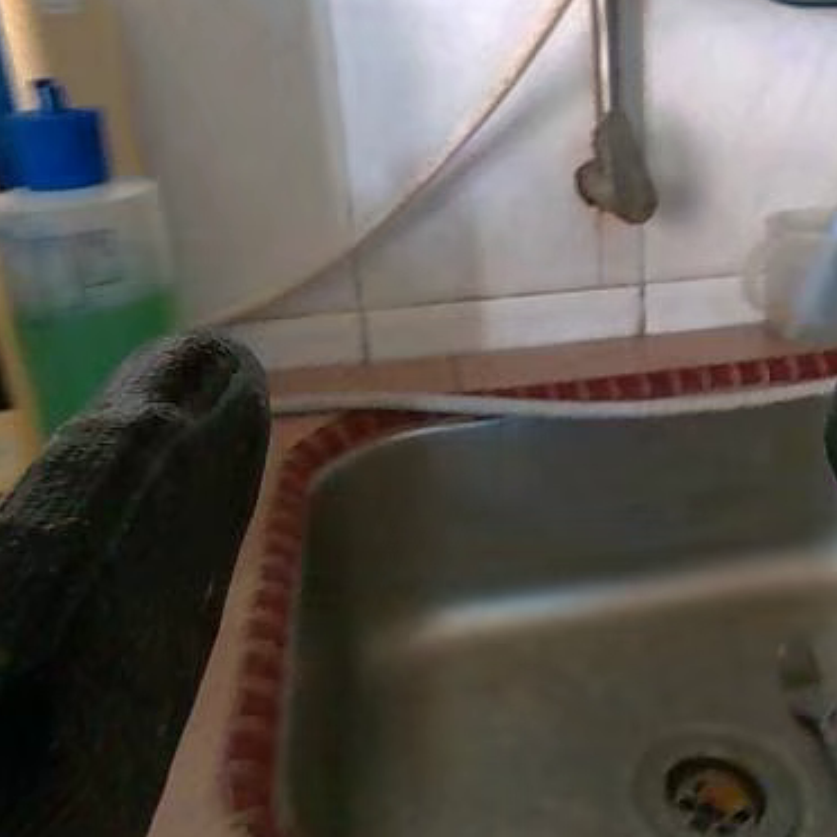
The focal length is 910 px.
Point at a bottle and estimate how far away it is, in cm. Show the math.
Location: (79, 235)
Endpoints: (3, 266), (162, 227)
Size in pixels = √((162 − 3)² + (266 − 227)²) = 164 px
True size ≈ 5.4 cm
Distance = focal length × true size ÷ size in pixels = 910 × 5.4 ÷ 164 = 30.0 cm
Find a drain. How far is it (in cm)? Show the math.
Location: (718, 797)
Endpoints: (637, 796), (797, 796)
Size in pixels = 797 − 637 = 160 px
True size ≈ 7.9 cm
Distance = focal length × true size ÷ size in pixels = 910 × 7.9 ÷ 160 = 44.9 cm
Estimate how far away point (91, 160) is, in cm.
31.7
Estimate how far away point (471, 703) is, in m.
0.522
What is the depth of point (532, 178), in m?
0.581
